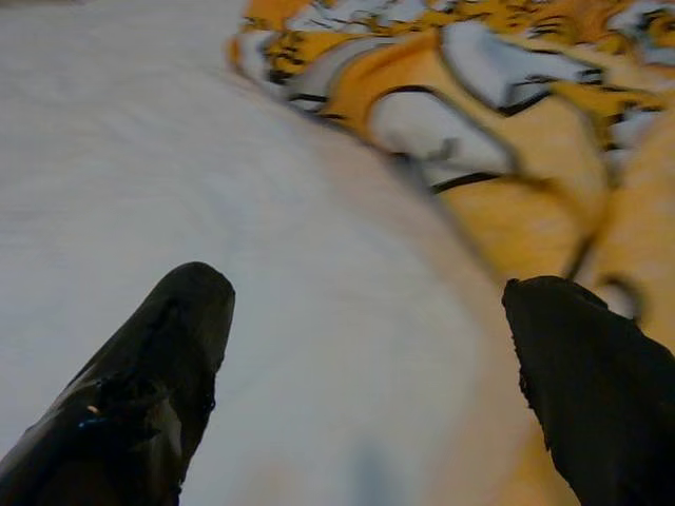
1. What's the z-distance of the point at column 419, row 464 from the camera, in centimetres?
Approx. 20.3 cm
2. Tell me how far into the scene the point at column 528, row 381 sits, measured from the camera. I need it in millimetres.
Approx. 93 mm
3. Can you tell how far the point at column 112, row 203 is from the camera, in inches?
Approx. 14.9 in
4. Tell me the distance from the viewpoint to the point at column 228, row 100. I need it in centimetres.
Approx. 50.5 cm
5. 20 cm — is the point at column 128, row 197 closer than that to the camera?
No
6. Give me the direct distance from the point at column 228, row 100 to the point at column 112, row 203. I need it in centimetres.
Approx. 19.9 cm
